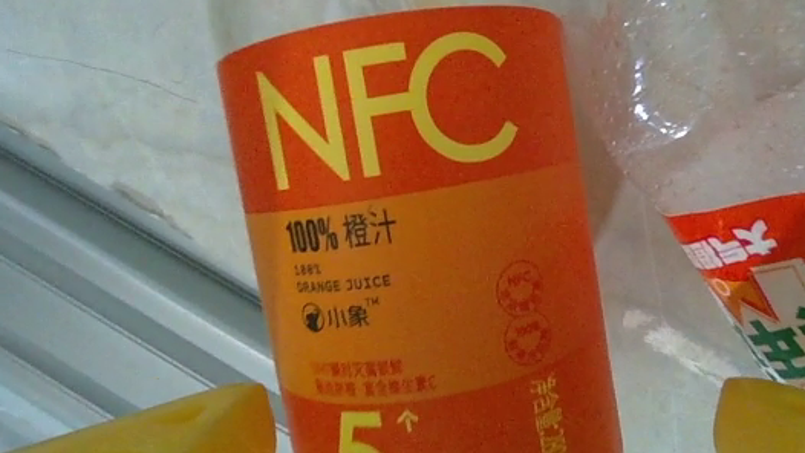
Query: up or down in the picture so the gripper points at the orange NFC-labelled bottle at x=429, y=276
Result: Shift up, then it points at the orange NFC-labelled bottle at x=429, y=276.
